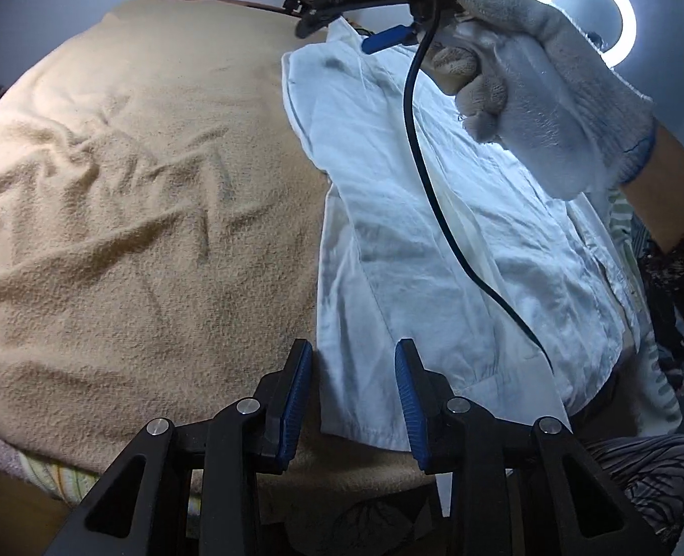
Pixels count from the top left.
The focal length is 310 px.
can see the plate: No
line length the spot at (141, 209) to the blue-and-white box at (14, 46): Not visible
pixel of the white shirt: (442, 256)
